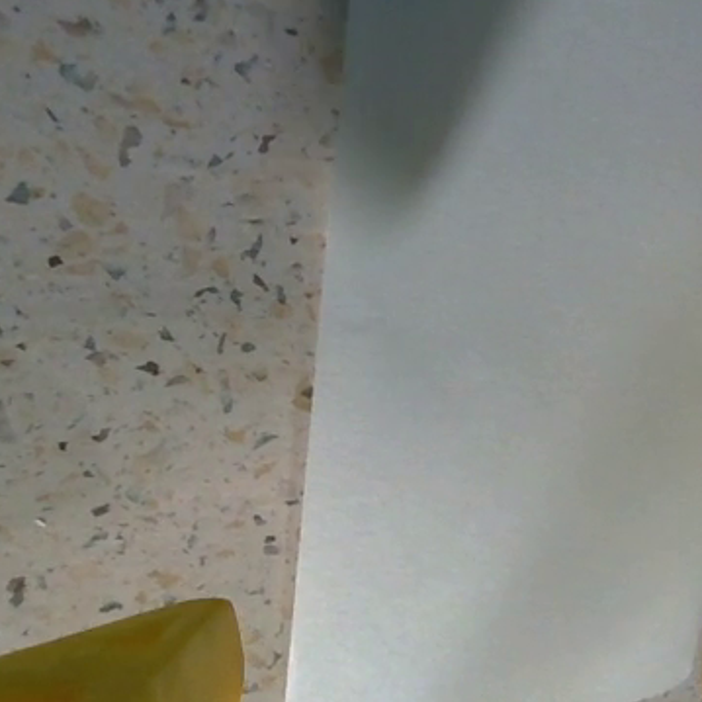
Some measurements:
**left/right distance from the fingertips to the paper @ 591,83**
19 millimetres to the right

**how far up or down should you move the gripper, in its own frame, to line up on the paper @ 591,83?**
57 millimetres up

